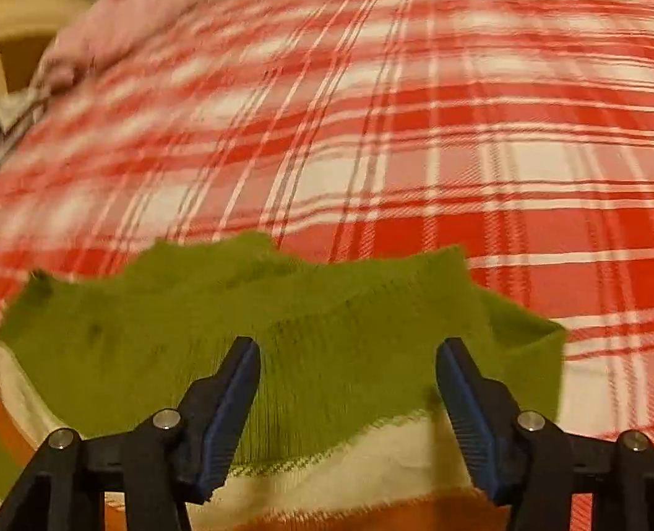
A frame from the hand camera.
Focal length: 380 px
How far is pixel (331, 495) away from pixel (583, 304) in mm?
161 millimetres
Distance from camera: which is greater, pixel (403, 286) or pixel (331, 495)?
pixel (403, 286)
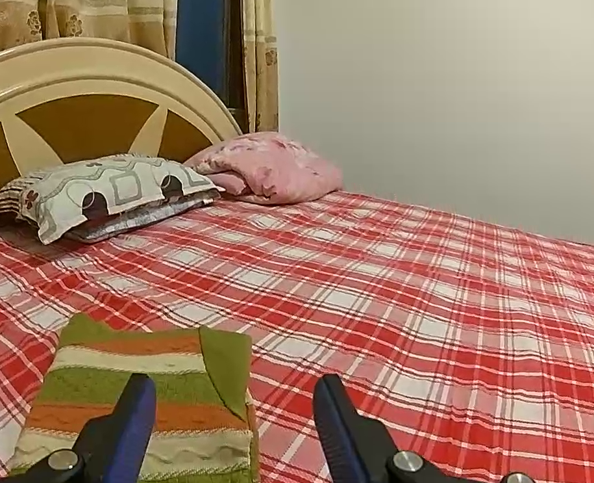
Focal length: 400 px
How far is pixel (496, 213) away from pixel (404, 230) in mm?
1241 millimetres
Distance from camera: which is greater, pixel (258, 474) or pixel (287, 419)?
pixel (287, 419)
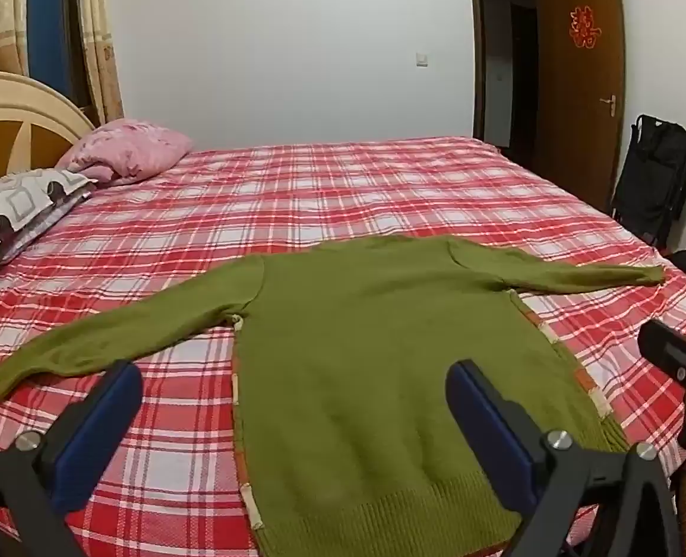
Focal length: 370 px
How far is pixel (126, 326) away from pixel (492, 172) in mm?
1140 millimetres
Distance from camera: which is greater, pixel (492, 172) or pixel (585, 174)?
pixel (585, 174)
